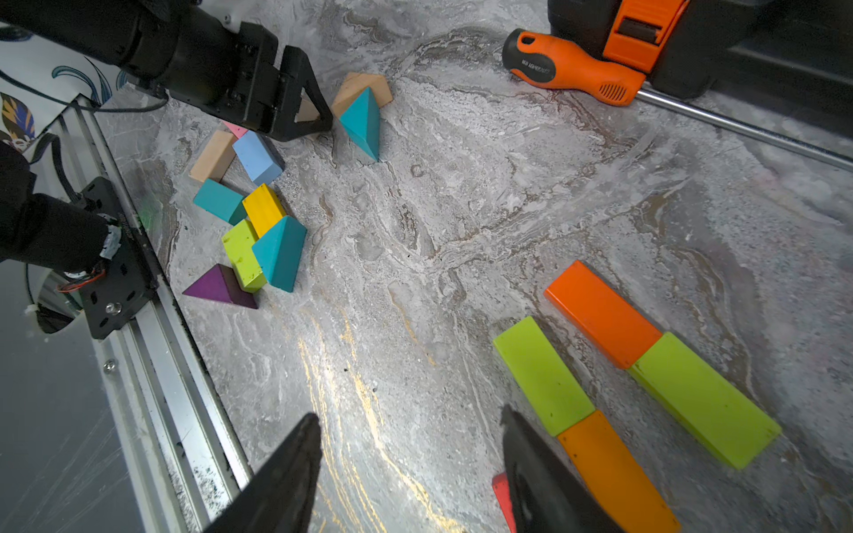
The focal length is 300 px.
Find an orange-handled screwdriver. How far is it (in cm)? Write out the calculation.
Position in the image: (546, 60)
Edges: (503, 49), (639, 89)
Apparent span = sqrt((639 - 503)^2 + (89 - 49)^2) = 142 px
Physical span: about 10.7 cm
Depth = focal length * physical span / apparent span = 300 * 10.7 / 142 = 22.6 cm
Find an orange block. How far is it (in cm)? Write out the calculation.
Position in the image: (596, 309)
Edges: (583, 333), (619, 296)
Apparent span = sqrt((619 - 583)^2 + (333 - 296)^2) = 52 px
Physical span: about 3.0 cm
Depth = focal length * physical span / apparent span = 300 * 3.0 / 52 = 17.3 cm
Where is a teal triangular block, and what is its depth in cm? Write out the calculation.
Position in the image: (277, 248)
Edges: (269, 283), (284, 217)
Apparent span = sqrt((284 - 269)^2 + (283 - 217)^2) = 68 px
Physical span: about 5.3 cm
Depth = focal length * physical span / apparent span = 300 * 5.3 / 68 = 23.4 cm
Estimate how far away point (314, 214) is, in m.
0.279
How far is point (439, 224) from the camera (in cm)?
24.5
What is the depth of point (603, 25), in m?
0.213
